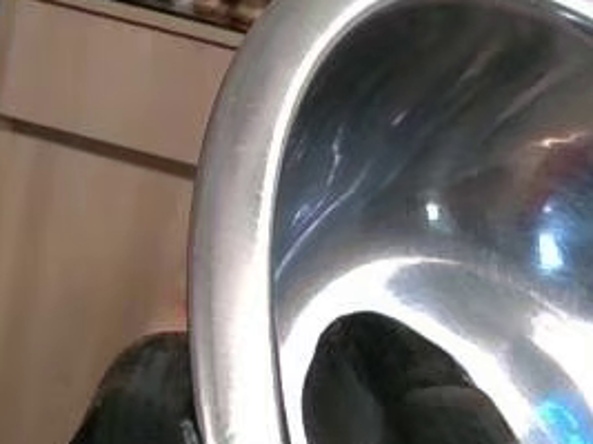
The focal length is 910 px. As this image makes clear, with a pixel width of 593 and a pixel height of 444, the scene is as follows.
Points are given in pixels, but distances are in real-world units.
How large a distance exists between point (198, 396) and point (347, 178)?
0.07 m

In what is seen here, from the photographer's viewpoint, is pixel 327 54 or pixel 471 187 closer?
pixel 327 54

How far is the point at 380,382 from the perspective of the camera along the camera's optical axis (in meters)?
0.08

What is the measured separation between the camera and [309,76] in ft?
0.35

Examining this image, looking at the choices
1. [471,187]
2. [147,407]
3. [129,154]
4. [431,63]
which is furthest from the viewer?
[129,154]

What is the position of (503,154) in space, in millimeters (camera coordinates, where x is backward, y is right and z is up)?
(-173, 37, 12)

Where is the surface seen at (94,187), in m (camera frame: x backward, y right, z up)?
(-1.116, -0.251, 0.042)

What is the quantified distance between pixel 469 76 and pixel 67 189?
39.80 inches

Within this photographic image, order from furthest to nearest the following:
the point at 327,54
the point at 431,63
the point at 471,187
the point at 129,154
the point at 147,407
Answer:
the point at 129,154
the point at 471,187
the point at 431,63
the point at 327,54
the point at 147,407

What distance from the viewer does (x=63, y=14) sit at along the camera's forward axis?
3.528 ft

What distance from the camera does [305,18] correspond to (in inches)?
4.48

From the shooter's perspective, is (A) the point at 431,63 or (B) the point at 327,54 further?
(A) the point at 431,63

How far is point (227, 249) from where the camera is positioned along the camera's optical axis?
0.09 m

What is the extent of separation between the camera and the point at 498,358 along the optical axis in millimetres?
176

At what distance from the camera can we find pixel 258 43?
0.11 m

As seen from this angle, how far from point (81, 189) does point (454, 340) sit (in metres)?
0.99

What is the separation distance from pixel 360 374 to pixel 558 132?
0.349ft

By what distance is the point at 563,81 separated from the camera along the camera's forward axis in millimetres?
171

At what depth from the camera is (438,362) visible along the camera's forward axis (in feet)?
0.28

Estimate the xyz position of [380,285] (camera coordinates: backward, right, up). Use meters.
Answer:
(-0.162, 0.015, -0.011)

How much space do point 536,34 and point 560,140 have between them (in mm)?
26

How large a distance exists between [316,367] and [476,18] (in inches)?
2.97

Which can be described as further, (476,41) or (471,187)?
(471,187)
